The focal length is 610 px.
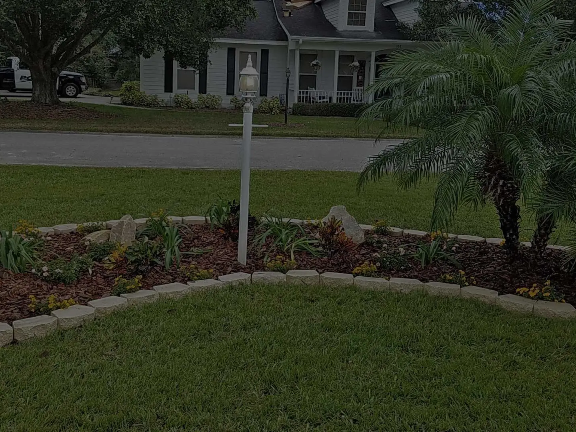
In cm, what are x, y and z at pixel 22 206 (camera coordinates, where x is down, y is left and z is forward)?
(-10, 274, 625)

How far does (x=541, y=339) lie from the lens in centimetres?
341

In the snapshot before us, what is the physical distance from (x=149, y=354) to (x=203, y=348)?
0.28 metres

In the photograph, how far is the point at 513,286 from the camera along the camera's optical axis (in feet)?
13.5

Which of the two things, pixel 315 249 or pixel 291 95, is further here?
pixel 291 95

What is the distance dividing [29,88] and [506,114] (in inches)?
997

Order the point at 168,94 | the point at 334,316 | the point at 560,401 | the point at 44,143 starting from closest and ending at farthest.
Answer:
the point at 560,401 < the point at 334,316 < the point at 44,143 < the point at 168,94

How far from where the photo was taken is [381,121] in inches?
178

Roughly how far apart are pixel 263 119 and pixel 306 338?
1549cm

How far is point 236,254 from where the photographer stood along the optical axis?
4.68m

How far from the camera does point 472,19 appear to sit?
438 cm

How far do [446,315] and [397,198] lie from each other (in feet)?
12.2

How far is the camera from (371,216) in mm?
6351

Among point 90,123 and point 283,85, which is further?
point 283,85

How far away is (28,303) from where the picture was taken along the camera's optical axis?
11.6ft

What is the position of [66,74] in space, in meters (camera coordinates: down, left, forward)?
(-6.02, 9.42, 25.82)

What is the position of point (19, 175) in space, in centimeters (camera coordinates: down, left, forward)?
(-54, 355, 805)

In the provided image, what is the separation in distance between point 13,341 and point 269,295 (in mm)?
1531

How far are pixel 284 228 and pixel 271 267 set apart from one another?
0.64 metres

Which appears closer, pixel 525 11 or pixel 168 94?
pixel 525 11

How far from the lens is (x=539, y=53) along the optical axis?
3.98 metres

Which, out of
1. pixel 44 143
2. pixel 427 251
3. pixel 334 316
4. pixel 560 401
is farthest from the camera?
pixel 44 143

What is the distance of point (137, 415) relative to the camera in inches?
100
